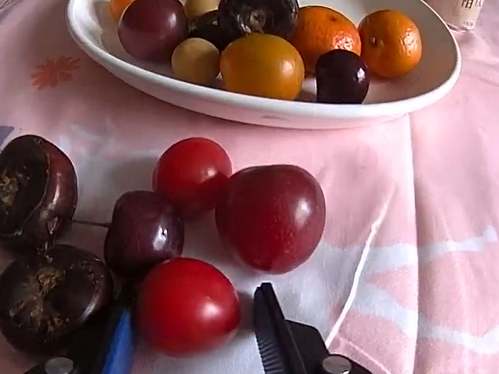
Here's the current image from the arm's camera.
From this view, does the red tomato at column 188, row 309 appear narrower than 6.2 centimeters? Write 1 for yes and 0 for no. 1
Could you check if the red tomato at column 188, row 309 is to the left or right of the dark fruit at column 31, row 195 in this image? right
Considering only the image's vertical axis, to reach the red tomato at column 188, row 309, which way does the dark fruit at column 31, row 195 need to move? down
